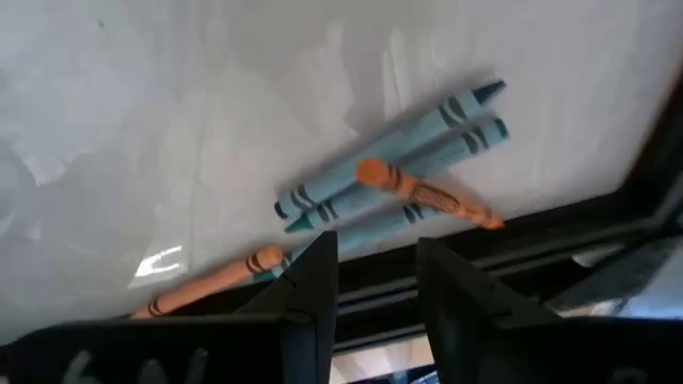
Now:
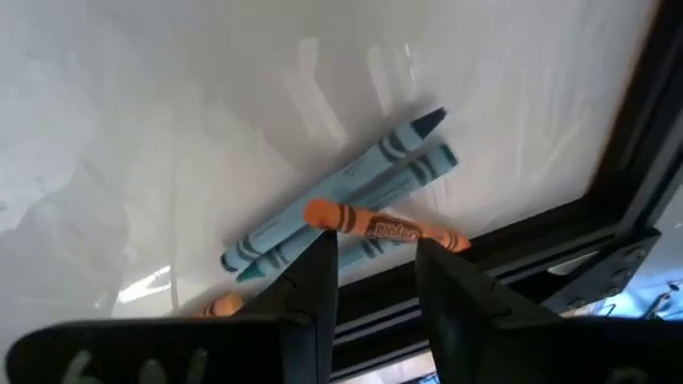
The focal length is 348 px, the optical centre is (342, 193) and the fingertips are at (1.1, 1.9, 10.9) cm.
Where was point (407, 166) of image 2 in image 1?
[460, 135]
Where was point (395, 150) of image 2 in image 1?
[455, 115]
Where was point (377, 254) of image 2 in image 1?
[417, 220]
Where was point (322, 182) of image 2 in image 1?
[383, 138]
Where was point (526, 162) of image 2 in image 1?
[568, 147]
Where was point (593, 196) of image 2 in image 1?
[626, 190]
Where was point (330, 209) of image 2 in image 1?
[380, 170]
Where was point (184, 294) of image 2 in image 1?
[232, 241]
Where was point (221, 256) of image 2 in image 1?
[275, 203]
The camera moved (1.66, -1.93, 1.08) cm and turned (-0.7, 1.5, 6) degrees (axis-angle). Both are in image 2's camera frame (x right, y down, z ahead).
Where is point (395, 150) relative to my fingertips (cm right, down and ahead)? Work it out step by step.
Match in image 1: (455, 115)
Lens distortion: small
Without the rotation = (455, 115) rotated by (0.7, -1.5, -6) degrees = (436, 100)
Parallax in y = 100 - 150 = -50 px
Pixels from centre = 100 - 193 = -93 px
Depth = (focal length · move down - pixels from centre · move ahead) / parallax = (348 · (-1.93) - (-93) · 1.08) / (-50) = (-671.64 - (-100.44)) / (-50) = -571.2 / (-50) = 11.4 cm
Right of the camera = (x - centre x) · depth / focal length = (395 - 342) · 11.4 / 348 = 1.7 cm
Down from the camera = (y - centre y) · depth / focal length = (150 - 193) · 11.4 / 348 = -1.4 cm
From the fingertips = (right, down, depth) - fingertips = (1.7, -1.4, 11.4) - (1.1, 1.9, 10.9) = (0.6, -3.3, 0.5) cm
If I closed now, would that point be between the fingertips? no
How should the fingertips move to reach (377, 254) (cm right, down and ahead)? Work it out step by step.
Match in image 1: (417, 220)
Lens distortion: small
Without the rotation = (417, 220) rotated by (0.7, -1.5, -6) degrees = (410, 208)
Parallax in y = 208 - 254 = -46 px
Pixels from centre = 208 - 193 = 15 px
Depth = (focal length · move down - pixels from centre · move ahead) / parallax = (348 · (-1.93) - 15 · 1.08) / (-46) = (-671.64 - 16.2) / (-46) = -687.84 / (-46) = 15.0 cm
Right of the camera = (x - centre x) · depth / focal length = (377 - 342) · 15.0 / 348 = 1.5 cm
Down from the camera = (y - centre y) · depth / focal length = (254 - 193) · 15.0 / 348 = 2.6 cm
From the fingertips = (right, down, depth) - fingertips = (1.5, 2.6, 15.0) - (1.1, 1.9, 10.9) = (0.4, 0.7, 4.1) cm
If I closed now, would that point be between the fingertips? no
